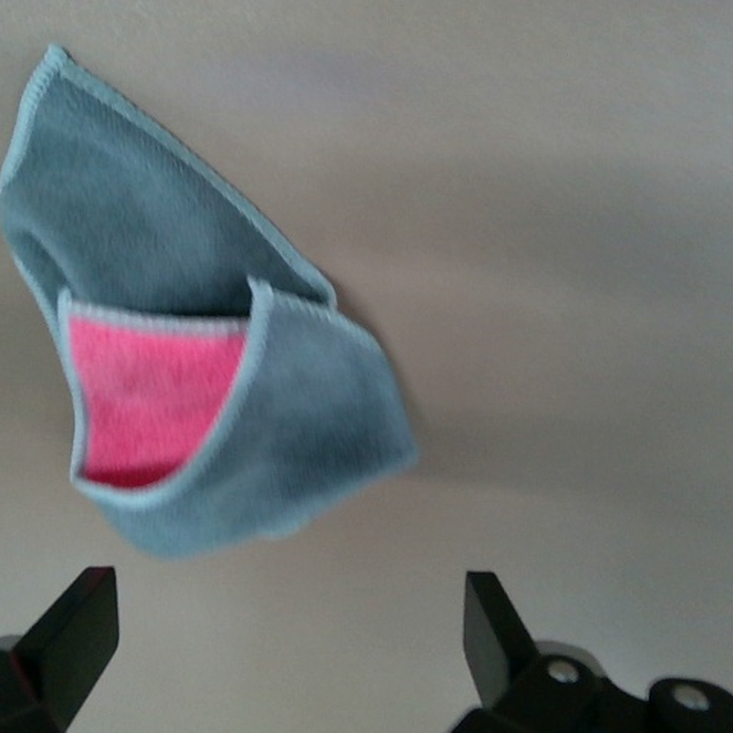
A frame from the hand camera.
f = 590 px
Is the towel seen at (237, 405) small enough across to fit a 5.6cm opening?
A) No
B) Yes

A)

Give me a length estimate for the towel seen at (237, 405).
A) 32cm
B) 18cm
C) 55cm

B)

